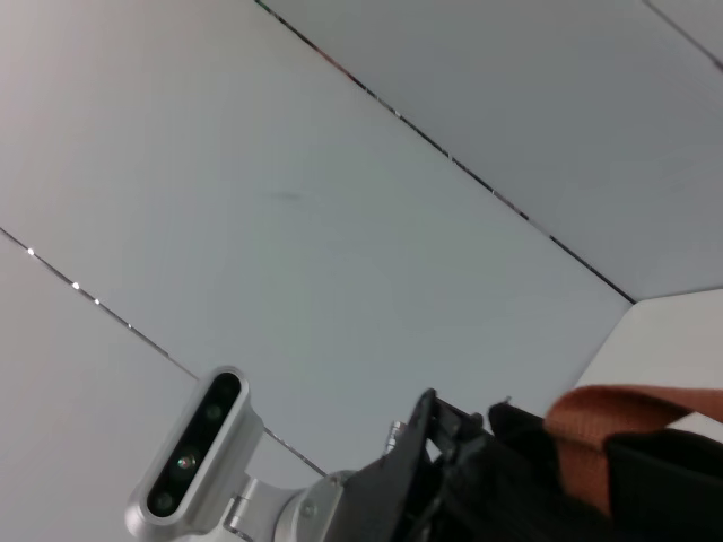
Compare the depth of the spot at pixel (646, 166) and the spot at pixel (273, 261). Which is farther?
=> spot at pixel (273, 261)
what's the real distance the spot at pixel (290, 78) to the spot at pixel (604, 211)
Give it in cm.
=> 40.6
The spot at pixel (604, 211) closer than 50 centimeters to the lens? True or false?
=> false
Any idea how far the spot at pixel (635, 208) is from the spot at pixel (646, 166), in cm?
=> 7.8
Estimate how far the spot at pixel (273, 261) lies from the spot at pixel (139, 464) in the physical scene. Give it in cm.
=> 27.4
